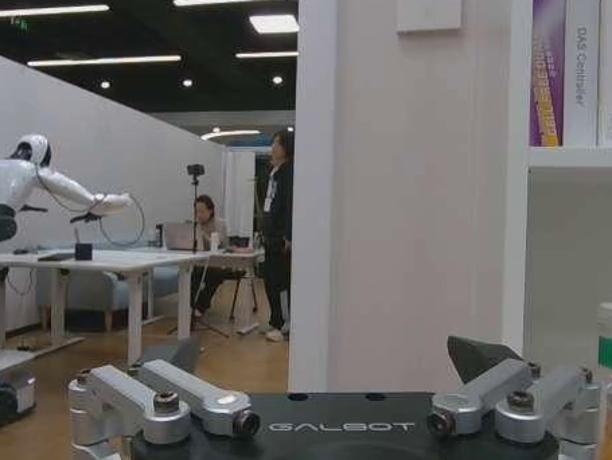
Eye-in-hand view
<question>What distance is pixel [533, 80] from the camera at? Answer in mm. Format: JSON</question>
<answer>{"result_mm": 524}</answer>
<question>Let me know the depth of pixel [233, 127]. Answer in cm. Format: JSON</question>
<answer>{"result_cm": 694.7}</answer>
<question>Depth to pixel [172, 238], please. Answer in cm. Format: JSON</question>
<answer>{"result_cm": 452.9}</answer>
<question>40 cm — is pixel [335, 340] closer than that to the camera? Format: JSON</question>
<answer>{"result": false}</answer>
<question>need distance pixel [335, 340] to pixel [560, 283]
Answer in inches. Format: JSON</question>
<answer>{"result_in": 12.1}</answer>
